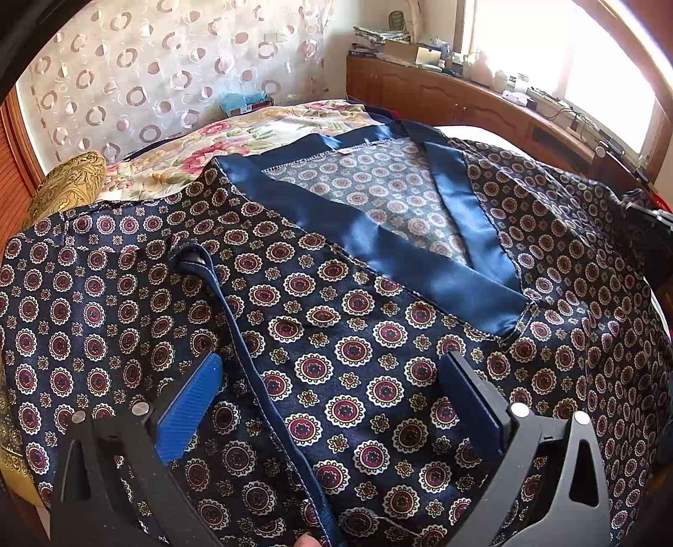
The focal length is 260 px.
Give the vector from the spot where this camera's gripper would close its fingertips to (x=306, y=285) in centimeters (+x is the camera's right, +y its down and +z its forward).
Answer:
(-1.3, -3.3, 1.0)

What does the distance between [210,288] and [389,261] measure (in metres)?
0.10

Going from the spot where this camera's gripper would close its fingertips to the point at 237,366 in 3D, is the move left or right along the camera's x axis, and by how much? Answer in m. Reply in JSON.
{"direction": "left", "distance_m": 0.043}

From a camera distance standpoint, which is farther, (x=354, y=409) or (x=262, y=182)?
(x=262, y=182)

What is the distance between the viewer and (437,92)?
42.21 inches

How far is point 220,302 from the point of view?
126 millimetres

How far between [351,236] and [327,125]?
3.076 feet

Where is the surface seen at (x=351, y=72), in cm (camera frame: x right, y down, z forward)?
(16.0, -164.3, 154.1)

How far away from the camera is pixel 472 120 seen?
997 millimetres

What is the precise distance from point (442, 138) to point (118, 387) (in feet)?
1.14

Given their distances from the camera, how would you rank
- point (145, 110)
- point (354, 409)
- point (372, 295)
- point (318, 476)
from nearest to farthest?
point (318, 476), point (354, 409), point (372, 295), point (145, 110)

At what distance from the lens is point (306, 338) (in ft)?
0.41

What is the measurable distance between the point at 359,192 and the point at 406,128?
14.6 cm

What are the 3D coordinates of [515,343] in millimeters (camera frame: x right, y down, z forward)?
(100, 33, 113)

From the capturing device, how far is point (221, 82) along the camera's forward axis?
1234 mm

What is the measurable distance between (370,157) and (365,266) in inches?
5.34

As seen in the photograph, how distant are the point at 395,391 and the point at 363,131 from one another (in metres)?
0.26

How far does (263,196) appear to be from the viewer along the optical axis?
0.591ft

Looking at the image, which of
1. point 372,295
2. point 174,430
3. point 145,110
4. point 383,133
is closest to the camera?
point 174,430

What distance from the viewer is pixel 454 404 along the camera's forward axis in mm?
88

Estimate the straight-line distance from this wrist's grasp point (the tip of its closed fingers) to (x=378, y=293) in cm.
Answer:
4.0

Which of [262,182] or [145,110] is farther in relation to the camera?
[145,110]

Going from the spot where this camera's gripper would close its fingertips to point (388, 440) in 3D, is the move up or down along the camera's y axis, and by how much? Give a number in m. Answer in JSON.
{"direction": "down", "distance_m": 0.033}

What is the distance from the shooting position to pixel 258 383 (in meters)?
0.11

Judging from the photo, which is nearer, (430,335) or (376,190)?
(430,335)

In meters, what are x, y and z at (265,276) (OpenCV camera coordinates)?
(-0.037, -0.003, 0.143)

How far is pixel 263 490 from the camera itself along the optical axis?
0.08 metres
